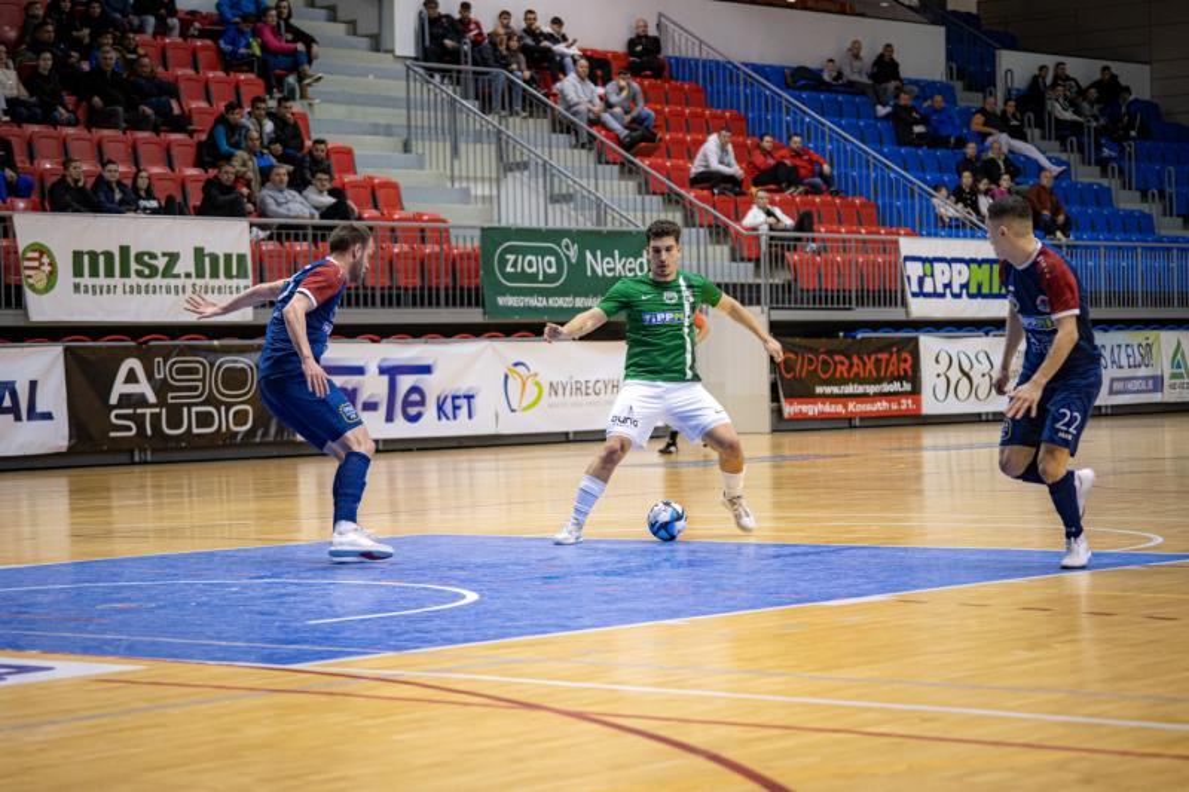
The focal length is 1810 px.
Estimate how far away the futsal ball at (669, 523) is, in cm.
1187.5
